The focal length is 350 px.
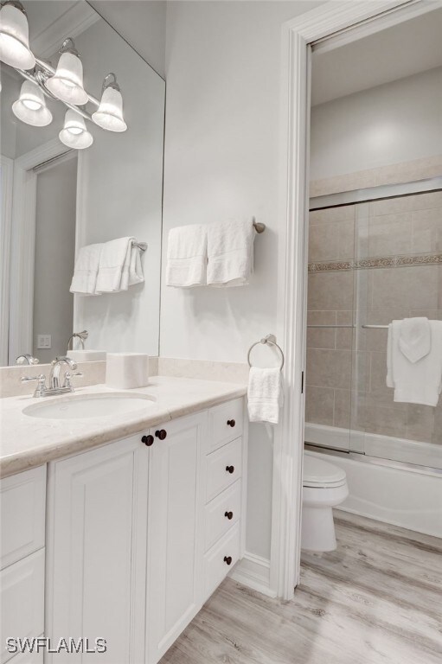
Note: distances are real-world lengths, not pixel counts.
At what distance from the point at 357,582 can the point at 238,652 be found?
66cm

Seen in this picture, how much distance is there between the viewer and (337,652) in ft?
4.03

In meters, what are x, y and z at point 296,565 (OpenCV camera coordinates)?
(0.33, 1.03, 1.55)

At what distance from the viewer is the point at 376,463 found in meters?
2.17

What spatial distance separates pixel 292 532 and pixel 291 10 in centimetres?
224

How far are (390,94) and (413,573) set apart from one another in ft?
9.39

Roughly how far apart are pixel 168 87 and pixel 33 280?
134 cm

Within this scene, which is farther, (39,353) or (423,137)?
(423,137)

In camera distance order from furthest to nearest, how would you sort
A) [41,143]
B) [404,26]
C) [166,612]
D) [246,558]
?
[404,26] → [246,558] → [41,143] → [166,612]

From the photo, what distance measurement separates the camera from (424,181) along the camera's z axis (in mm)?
2295

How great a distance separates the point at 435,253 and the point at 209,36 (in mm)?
1847

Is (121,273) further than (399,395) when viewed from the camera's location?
No

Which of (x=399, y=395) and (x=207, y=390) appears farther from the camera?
(x=399, y=395)

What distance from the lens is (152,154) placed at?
6.05ft

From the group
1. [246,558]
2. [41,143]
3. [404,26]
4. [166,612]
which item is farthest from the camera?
[404,26]

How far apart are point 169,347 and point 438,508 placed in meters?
1.74

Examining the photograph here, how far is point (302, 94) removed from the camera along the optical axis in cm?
149

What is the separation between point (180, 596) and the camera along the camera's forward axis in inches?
45.1

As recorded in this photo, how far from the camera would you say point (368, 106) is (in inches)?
97.3

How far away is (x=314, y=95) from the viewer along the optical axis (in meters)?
2.55

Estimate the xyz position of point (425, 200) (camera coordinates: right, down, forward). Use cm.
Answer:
(136, -88, 234)

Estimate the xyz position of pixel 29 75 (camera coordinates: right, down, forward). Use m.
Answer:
(-0.67, -0.91, 1.24)

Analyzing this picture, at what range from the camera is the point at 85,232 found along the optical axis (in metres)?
1.50
